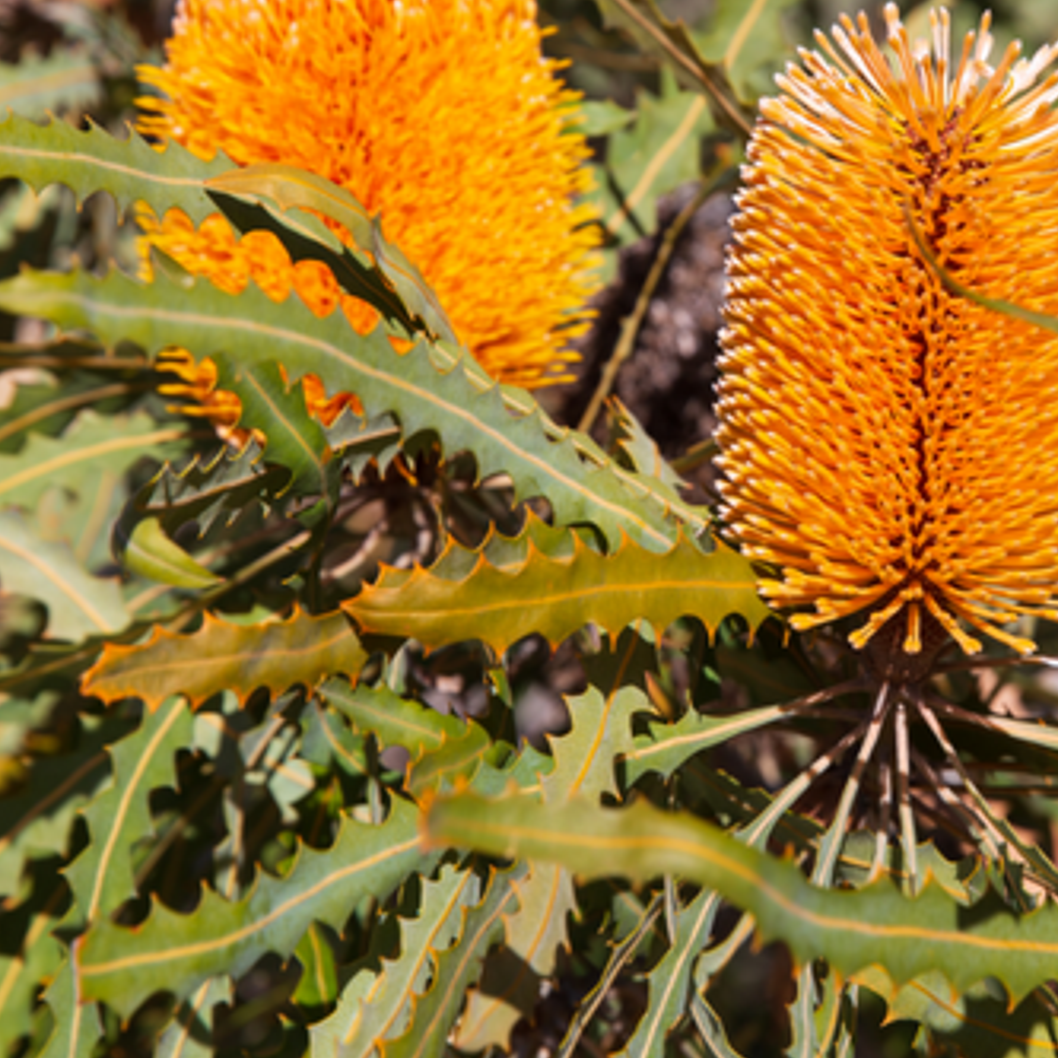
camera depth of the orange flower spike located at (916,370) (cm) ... 32.0
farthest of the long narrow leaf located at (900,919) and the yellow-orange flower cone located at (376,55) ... yellow-orange flower cone
